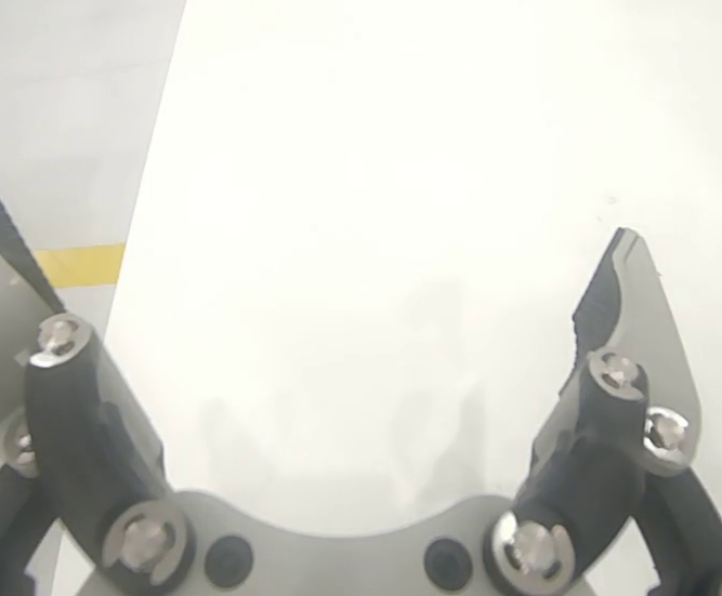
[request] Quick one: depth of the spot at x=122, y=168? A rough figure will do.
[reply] 1.31 m
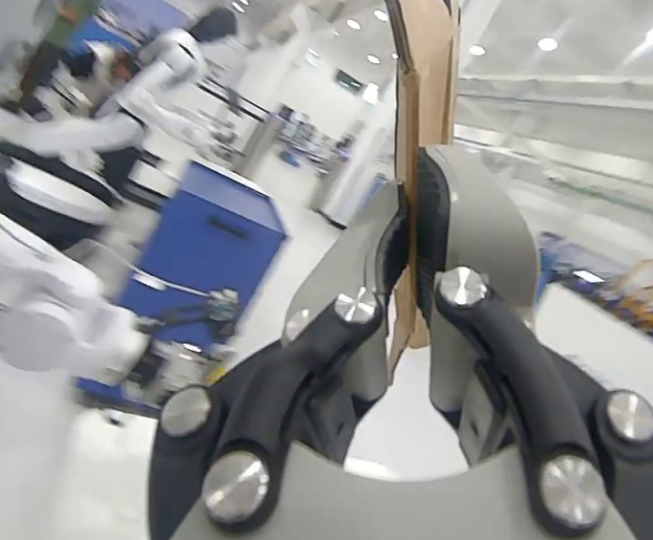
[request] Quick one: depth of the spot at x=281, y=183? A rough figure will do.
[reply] 6.70 m
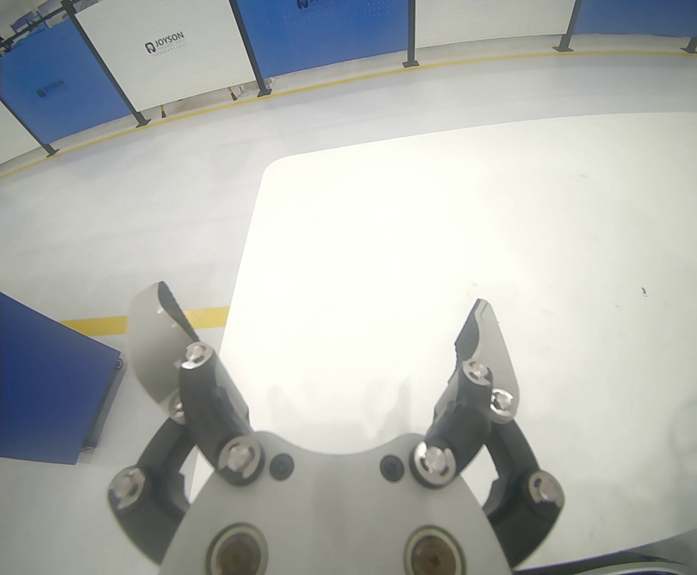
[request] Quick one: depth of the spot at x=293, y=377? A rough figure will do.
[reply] 0.28 m
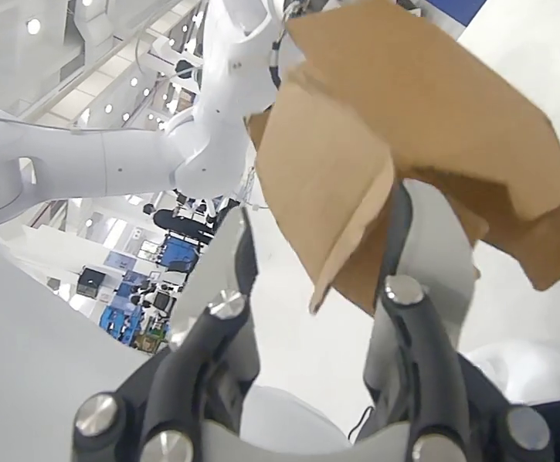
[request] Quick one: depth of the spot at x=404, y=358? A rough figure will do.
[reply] 0.07 m
